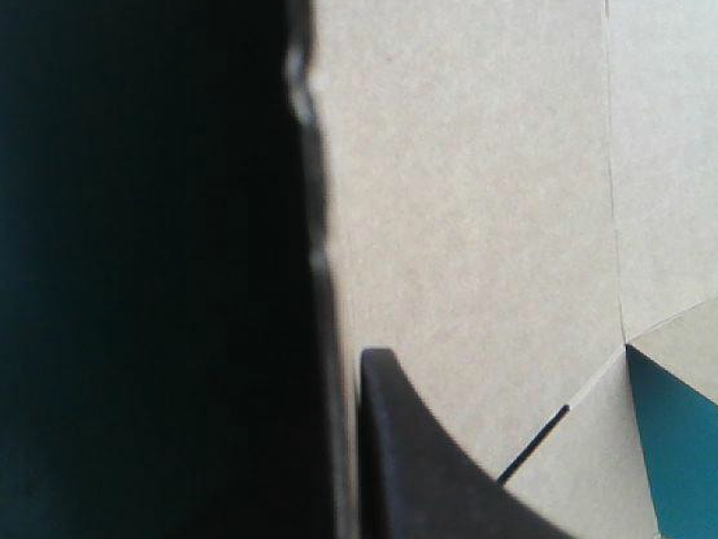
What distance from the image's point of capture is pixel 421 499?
7.2 cm

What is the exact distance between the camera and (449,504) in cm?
7.1

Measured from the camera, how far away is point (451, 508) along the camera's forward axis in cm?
7.0

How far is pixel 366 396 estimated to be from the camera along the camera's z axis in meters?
0.10

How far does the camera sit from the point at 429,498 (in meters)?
0.07

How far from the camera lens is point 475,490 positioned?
74mm

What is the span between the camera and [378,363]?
111 millimetres
